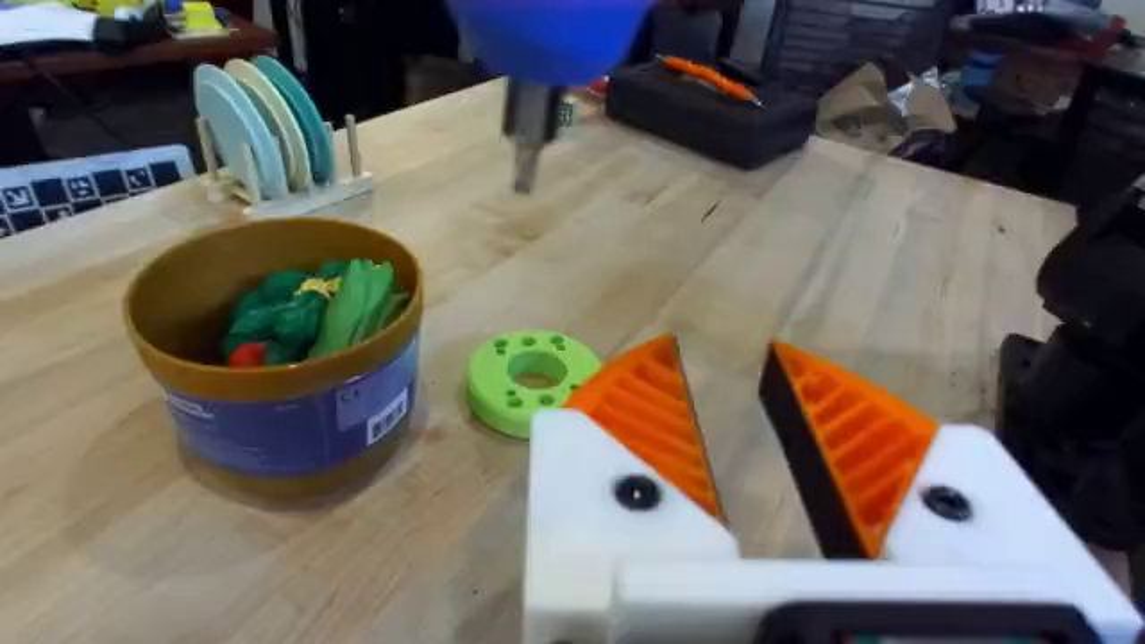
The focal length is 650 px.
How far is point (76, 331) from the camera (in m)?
0.43
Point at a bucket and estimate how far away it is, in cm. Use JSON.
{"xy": [292, 428], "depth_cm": 29.5}
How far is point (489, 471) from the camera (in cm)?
36.8
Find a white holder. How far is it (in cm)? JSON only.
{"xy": [233, 181], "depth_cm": 59.0}
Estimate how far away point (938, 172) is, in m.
0.85
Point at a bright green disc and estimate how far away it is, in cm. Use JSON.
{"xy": [530, 365], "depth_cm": 42.9}
